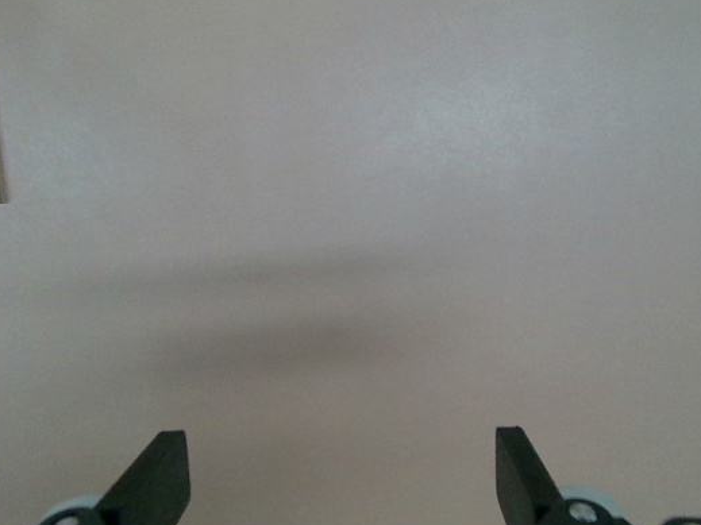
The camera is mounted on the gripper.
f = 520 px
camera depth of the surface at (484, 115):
56.8 centimetres
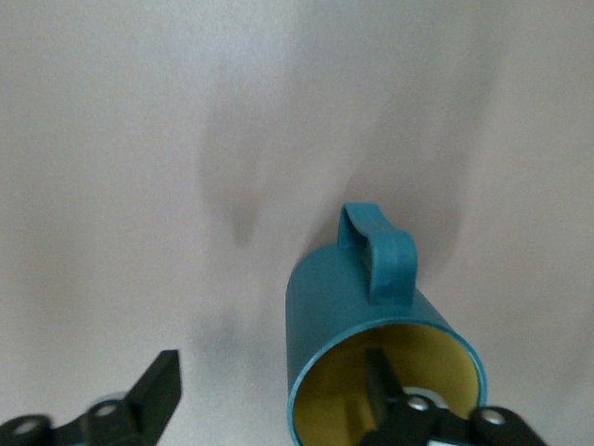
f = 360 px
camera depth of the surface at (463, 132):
20.2 centimetres
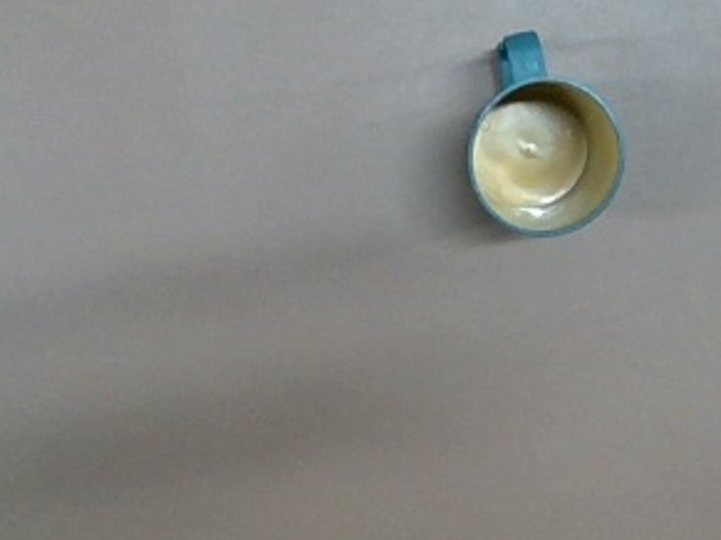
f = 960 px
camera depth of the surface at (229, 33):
58.7 centimetres
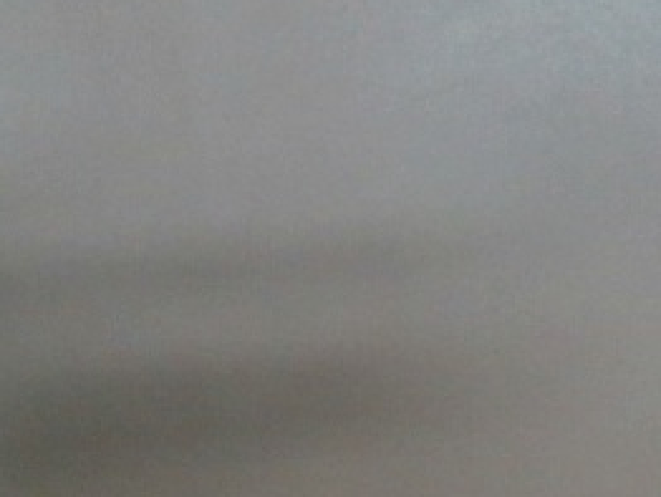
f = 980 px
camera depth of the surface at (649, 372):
60.0 centimetres
